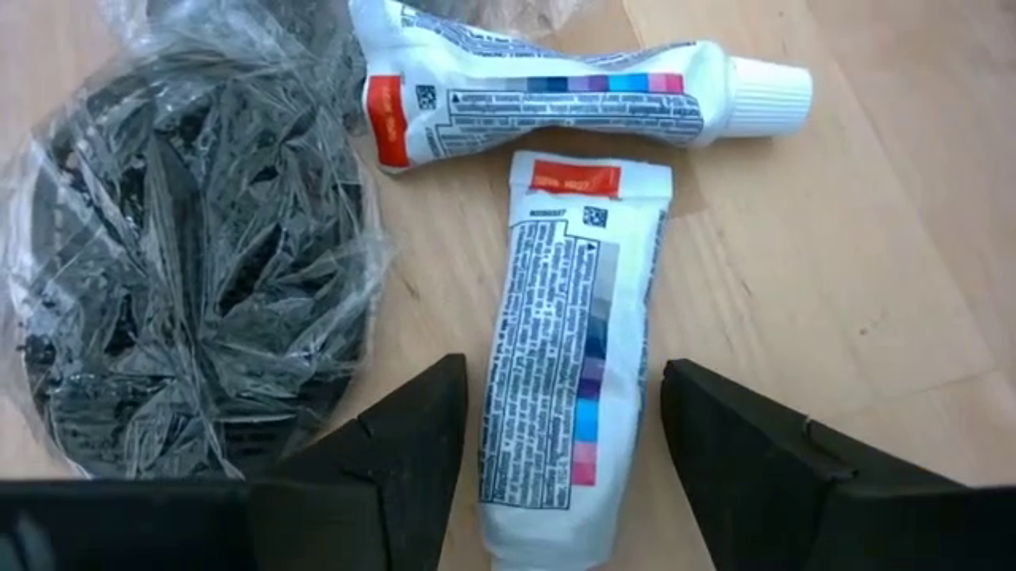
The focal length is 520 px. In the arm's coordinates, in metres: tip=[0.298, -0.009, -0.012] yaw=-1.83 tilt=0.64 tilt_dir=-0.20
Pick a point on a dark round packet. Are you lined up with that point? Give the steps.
Dark round packet: pixel (177, 256)
Spot straight below the gripper: (559, 376)
Gap right in the image ≈ -0.072 m
Gap up in the image ≈ 0.020 m
Image right, in the arm's axes = (cos(yaw), sin(yaw)) = (cos(-1.83), sin(-1.83)) = (-0.256, -0.967)
Image up, in the arm's axes = (-sin(yaw), cos(yaw)) = (0.967, -0.256)
Move = gap right * image right + gap up * image up = -0.072 * (-0.256, -0.967) + 0.020 * (0.967, -0.256) = (0.038, 0.065) m
Target = tip + move = (0.298, -0.009) + (0.038, 0.065) = (0.336, 0.056) m
Length of the move = sqrt(0.038^2 + 0.065^2) = 0.075 m
Lined up (within 0.02 m)? 0.075 >= 0.02, so no
